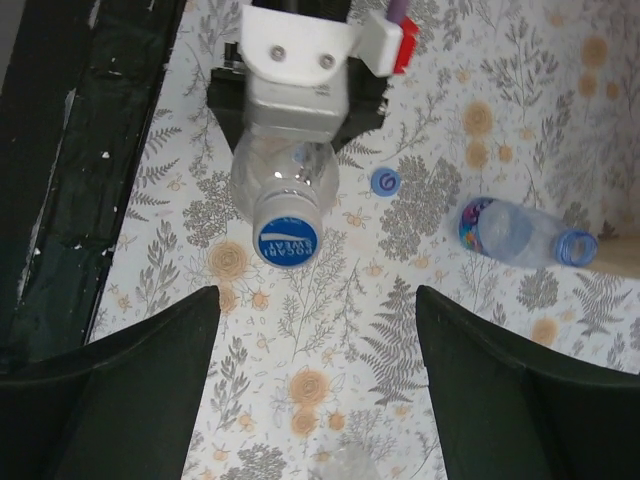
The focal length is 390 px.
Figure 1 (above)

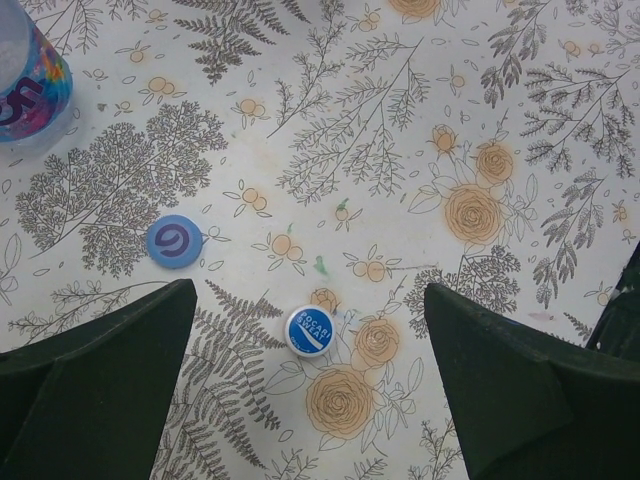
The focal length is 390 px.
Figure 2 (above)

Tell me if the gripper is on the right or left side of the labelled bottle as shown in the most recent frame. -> right
